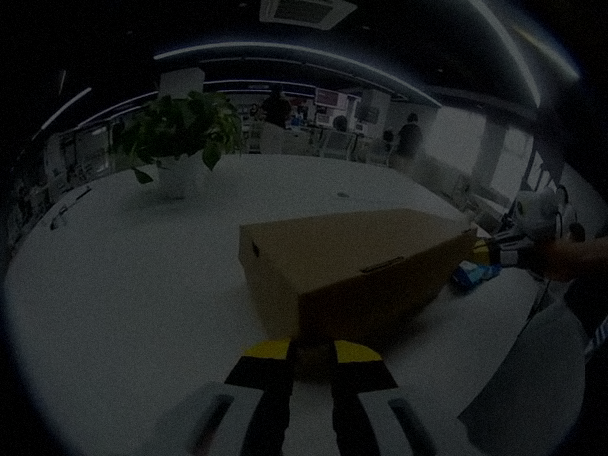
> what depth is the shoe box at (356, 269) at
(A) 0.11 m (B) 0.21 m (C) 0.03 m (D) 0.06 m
A
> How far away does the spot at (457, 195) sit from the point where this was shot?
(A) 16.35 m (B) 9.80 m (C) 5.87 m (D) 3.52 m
D
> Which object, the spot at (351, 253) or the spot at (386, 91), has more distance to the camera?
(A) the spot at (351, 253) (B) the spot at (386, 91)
B
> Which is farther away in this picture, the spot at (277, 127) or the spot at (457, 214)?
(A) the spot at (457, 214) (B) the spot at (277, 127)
B
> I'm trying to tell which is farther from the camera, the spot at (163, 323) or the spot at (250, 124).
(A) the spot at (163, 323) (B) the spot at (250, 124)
B
